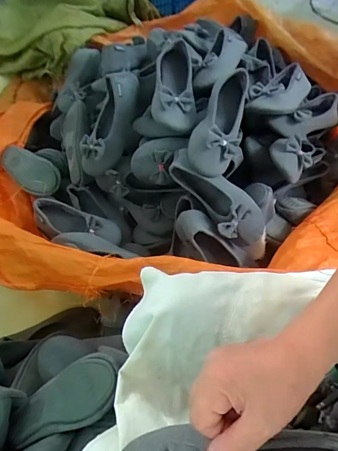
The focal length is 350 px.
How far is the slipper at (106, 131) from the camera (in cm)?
82.6
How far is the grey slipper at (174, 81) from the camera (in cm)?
78.4
